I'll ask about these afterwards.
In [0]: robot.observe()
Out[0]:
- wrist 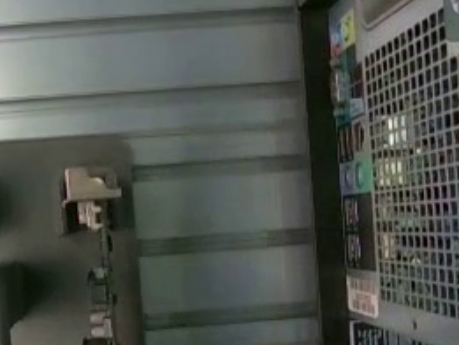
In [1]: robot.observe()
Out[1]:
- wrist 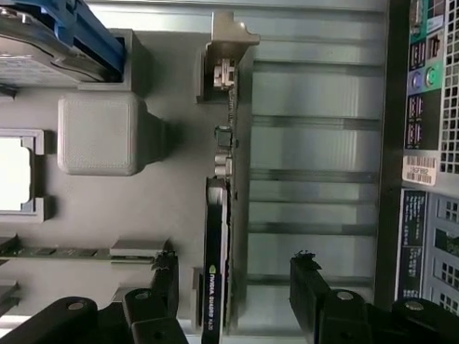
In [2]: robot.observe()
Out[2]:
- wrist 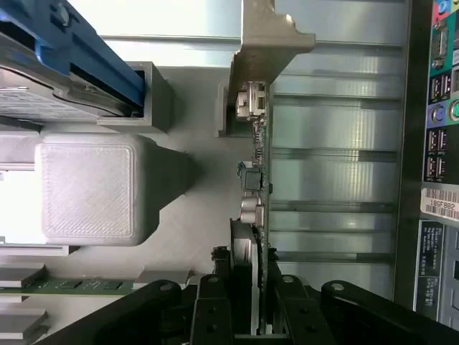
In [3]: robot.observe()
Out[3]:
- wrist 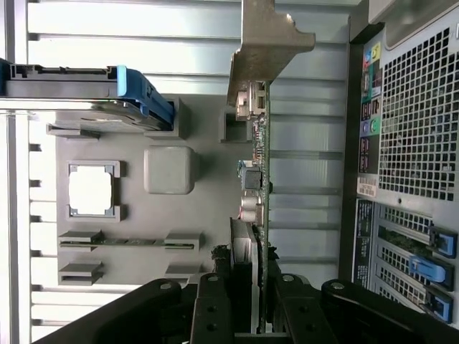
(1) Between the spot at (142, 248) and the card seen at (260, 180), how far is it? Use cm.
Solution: 19.3
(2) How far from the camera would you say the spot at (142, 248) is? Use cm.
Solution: 28.3
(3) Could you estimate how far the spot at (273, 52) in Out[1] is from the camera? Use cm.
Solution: 26.5
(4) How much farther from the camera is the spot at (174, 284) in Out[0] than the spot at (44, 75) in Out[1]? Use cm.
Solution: 16.7
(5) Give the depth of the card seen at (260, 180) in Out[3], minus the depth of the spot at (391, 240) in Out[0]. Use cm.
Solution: -18.0
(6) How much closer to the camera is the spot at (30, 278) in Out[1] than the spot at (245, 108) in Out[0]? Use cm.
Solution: 11.6
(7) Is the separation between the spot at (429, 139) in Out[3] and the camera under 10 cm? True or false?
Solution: False.
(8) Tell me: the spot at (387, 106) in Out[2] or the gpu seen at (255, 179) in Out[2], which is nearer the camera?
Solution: gpu seen at (255, 179) in Out[2]
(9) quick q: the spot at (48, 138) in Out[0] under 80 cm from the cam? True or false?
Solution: True.
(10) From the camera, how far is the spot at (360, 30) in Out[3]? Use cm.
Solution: 26.6
